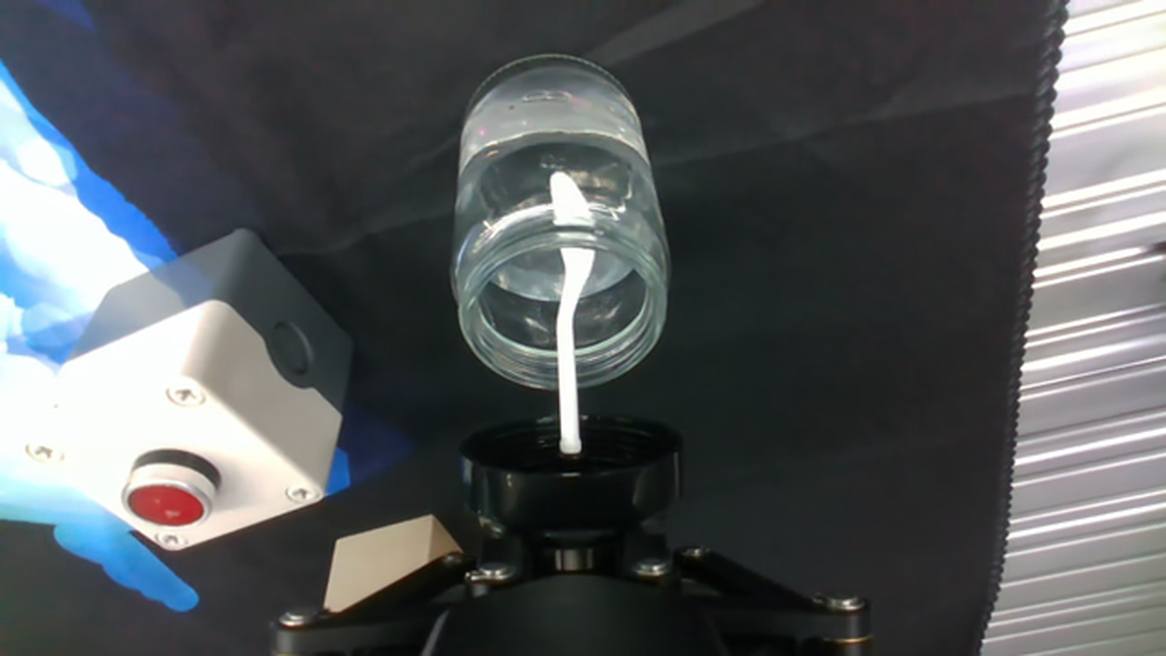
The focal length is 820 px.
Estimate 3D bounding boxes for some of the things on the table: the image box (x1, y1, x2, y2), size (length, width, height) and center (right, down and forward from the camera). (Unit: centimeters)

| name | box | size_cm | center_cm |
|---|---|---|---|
| clear glass jar | [452, 55, 669, 388] | [6.6, 6.0, 9.5] | [-0.9, -3.6, 27.1] |

